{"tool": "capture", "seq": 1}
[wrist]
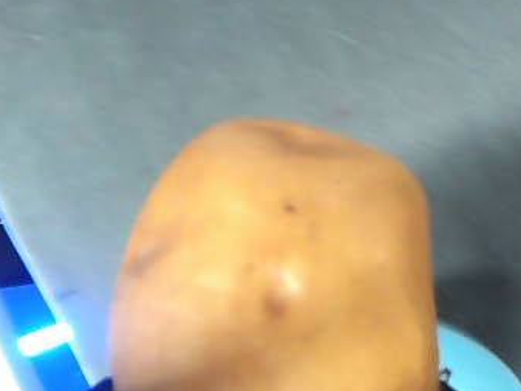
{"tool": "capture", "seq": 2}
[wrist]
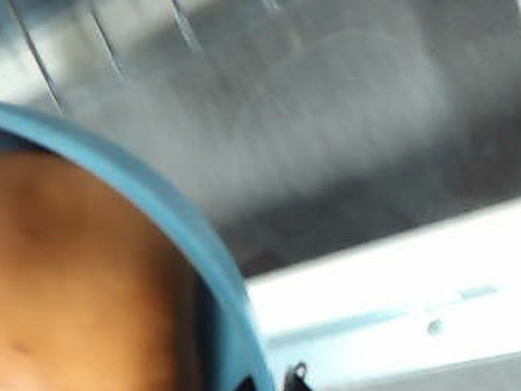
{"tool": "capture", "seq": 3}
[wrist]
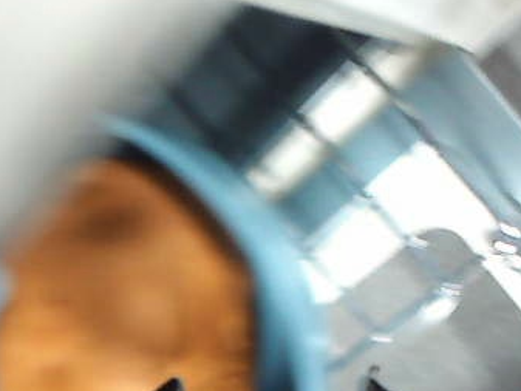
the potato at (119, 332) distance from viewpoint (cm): 14
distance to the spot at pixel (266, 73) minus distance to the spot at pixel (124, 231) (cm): 8
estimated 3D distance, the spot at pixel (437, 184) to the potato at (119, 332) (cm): 11
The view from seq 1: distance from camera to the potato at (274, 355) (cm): 11
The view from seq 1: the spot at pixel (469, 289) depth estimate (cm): 29
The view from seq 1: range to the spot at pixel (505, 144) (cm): 29
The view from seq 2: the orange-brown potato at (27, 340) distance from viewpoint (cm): 12
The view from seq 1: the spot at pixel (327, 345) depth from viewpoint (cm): 11
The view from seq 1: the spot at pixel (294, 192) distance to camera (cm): 12
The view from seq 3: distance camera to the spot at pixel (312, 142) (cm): 22
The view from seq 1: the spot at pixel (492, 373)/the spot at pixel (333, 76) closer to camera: spot at pixel (492, 373)
